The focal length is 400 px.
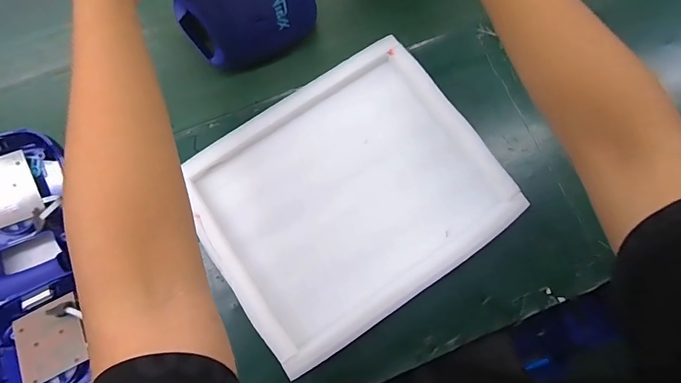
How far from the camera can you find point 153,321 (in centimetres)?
24.5

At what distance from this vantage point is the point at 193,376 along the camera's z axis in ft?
0.768

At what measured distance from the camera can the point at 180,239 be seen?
0.284 meters

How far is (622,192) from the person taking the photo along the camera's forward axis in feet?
1.050

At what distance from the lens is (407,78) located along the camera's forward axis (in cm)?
53.1

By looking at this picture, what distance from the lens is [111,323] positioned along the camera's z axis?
241 mm

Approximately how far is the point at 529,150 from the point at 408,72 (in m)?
0.200

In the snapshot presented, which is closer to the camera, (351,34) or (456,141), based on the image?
(456,141)

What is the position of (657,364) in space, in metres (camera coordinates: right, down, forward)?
(0.248, 0.135, 0.315)

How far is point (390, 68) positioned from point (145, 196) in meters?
0.377

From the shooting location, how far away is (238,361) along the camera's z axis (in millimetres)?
483

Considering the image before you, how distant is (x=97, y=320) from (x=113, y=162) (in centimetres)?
10.0

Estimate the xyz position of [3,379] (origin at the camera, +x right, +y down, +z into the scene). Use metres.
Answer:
(-0.371, 0.207, 0.431)

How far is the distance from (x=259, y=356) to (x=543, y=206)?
416mm

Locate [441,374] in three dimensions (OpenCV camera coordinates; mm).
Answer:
(132, 239, 522)

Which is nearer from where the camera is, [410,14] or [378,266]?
[378,266]

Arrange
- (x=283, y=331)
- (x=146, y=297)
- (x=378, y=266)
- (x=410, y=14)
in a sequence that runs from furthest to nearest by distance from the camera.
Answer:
(x=410, y=14), (x=378, y=266), (x=283, y=331), (x=146, y=297)

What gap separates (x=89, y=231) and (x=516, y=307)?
1.576ft

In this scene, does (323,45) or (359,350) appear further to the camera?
(323,45)

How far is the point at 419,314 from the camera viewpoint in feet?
1.650

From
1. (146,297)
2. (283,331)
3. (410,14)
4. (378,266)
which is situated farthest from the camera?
(410,14)

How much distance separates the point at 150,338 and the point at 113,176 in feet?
0.346

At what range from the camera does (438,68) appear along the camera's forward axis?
59.5 cm
